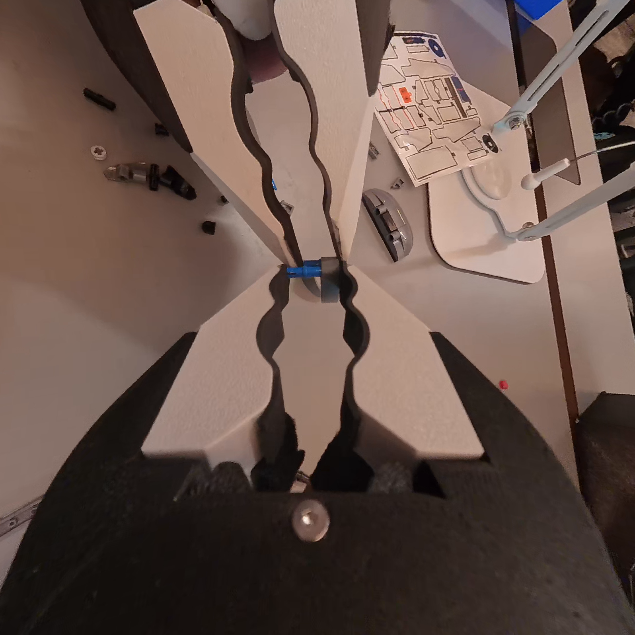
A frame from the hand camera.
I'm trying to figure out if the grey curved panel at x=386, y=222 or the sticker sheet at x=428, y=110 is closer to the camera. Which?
The grey curved panel.
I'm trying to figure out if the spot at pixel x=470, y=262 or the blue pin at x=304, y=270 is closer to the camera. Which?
The blue pin at x=304, y=270.
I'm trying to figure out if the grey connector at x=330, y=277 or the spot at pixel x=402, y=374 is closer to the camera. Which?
The spot at pixel x=402, y=374.
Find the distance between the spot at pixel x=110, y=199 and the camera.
18.4 cm.
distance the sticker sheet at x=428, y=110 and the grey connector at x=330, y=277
28.4 cm.
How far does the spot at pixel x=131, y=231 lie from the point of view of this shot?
18.7 cm.
